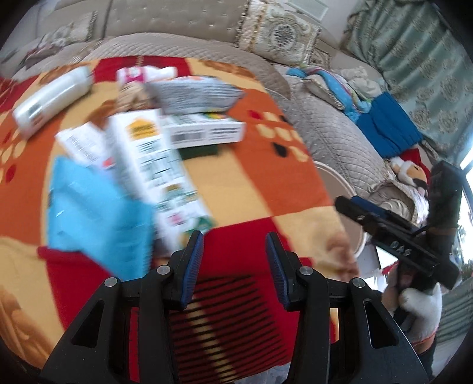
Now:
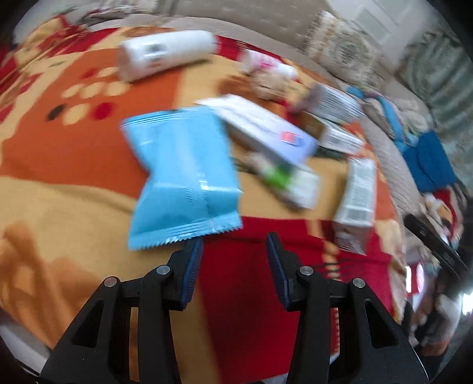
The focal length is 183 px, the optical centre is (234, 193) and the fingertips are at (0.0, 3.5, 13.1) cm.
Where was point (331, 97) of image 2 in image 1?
[178, 89]
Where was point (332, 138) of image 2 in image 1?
[186, 135]
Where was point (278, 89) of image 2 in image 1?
[132, 102]
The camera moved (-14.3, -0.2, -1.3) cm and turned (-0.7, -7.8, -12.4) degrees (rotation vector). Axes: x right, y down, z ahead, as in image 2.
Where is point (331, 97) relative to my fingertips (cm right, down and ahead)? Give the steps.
Same point in image 1: (178, 89)
Lens distortion: too large to triangulate
Estimated depth ≈ 19.2 cm
Right of the camera ≈ 12.8 cm
Down from the camera ≈ -12.6 cm
Offset = (right, down, depth) − fingertips = (12.8, -12.6, 19.2) − (0.0, 3.5, 13.1) = (12.8, -16.1, 6.1) cm
Between the fingers? no
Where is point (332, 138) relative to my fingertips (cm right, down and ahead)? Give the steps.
Same point in image 1: (186, 135)
Lens distortion: too large to triangulate
Estimated depth ≈ 20.1 cm
Right of the camera ≈ 12.5 cm
Down from the camera ≈ -6.9 cm
Offset = (right, down, depth) − fingertips = (12.5, -6.9, 20.1) − (0.0, 3.5, 13.1) = (12.5, -10.4, 7.0) cm
Between the fingers? no
